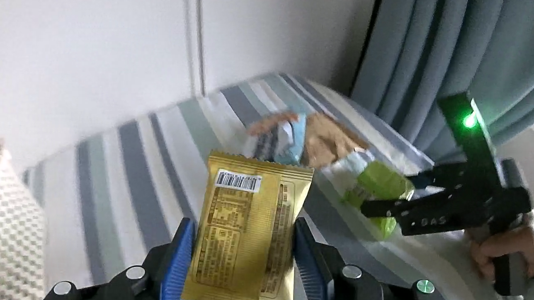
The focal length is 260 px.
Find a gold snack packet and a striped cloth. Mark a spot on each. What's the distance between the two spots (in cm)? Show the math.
Gold snack packet: pixel (240, 267), depth ≈ 10.5 cm
Striped cloth: pixel (116, 194), depth ≈ 25.7 cm
Difference in the image plane ≈ 13.8 cm
Depth difference = 25.7 − 10.5 = 15.2 cm
Distance = √(difference in the image plane² + depth difference²) = √(13.8² + 15.2²) = 20.5 cm
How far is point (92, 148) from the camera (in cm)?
29.8
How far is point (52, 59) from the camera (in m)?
0.215
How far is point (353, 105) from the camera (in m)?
0.391
